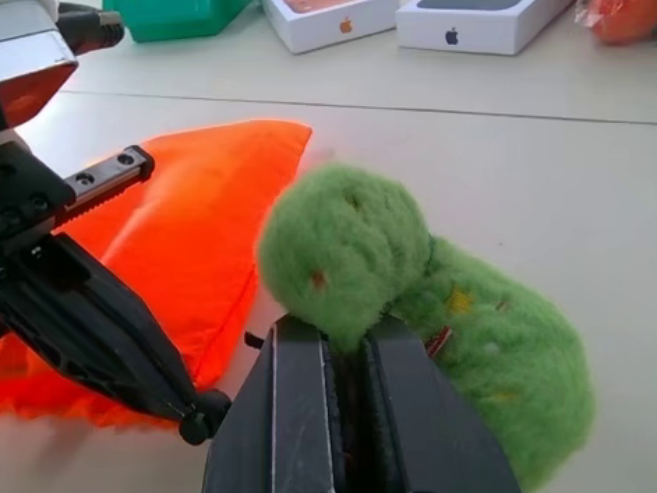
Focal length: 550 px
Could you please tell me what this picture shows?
A black robotic gripper is at a fuzzy green plush toy on a white surface, with a bright orange fabric item beside it and some boxes in the background.
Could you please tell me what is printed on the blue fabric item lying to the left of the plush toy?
The fabric item to the left of the plush toy is bright orange, not blue, and no print is visible on it.
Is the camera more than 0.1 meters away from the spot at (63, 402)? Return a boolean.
True
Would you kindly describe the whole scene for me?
A fuzzy green plush toy lies on a white surface, with the dark jaws of a gripper reaching it from the bottom of the view. A bright orange fabric item lies to the left, partly behind other black mechanical parts. Along the back are two white boxes with apple logos, part of a green container and something orange in clear plastic.
